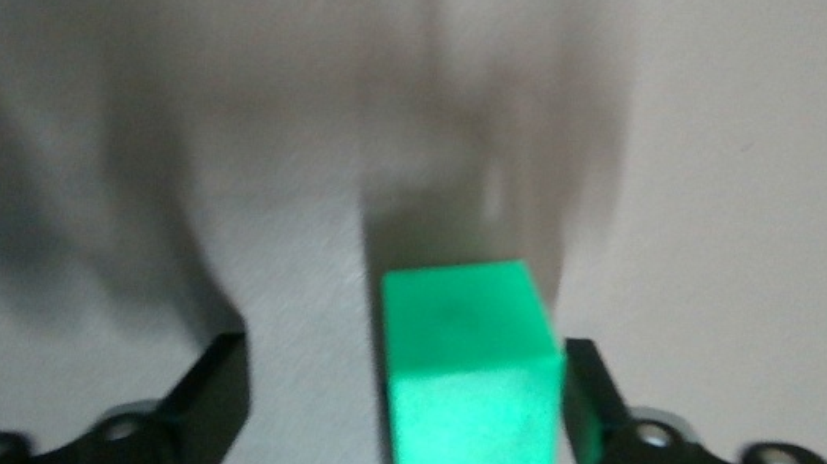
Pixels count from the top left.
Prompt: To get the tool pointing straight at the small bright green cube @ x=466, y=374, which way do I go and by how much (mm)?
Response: 15 right, 22 up

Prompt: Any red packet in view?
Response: no

